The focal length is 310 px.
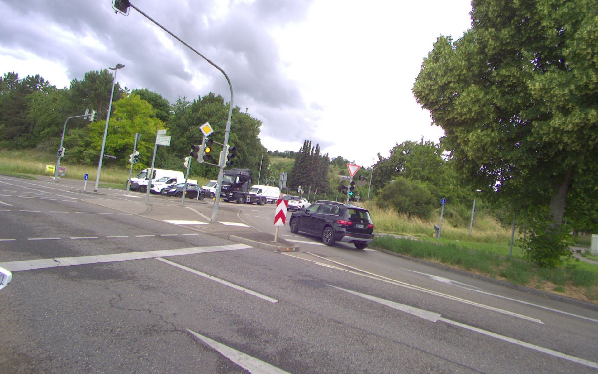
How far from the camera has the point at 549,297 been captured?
8390 mm

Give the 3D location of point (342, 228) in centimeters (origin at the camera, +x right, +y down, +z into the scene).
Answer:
(155, 117, 1122)

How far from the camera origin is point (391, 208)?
25461 mm

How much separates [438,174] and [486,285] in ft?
92.1

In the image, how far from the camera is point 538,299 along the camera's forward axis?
776 cm

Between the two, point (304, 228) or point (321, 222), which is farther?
point (304, 228)

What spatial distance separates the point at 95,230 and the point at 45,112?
56882 mm

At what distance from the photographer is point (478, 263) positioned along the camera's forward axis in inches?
414

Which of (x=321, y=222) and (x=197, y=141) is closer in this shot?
(x=321, y=222)

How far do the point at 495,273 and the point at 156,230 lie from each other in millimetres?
10714

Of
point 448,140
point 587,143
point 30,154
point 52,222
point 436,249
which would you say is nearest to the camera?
point 587,143

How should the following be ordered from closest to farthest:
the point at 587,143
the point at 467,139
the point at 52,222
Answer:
the point at 587,143 → the point at 52,222 → the point at 467,139

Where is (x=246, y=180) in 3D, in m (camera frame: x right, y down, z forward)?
(-6.04, -1.61, 34.22)

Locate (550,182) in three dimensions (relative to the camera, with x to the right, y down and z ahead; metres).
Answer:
(8.70, -0.44, 10.71)

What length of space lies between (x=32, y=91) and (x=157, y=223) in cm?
5623

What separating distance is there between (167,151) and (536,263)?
56.7 m

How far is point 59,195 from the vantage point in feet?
50.6

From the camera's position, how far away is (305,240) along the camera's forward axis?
482 inches

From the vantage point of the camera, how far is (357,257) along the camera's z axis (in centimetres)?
1007

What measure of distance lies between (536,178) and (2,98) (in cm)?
8706

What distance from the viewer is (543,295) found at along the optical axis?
8.48 m

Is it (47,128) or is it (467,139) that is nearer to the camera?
(467,139)

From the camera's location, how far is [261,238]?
31.3 feet
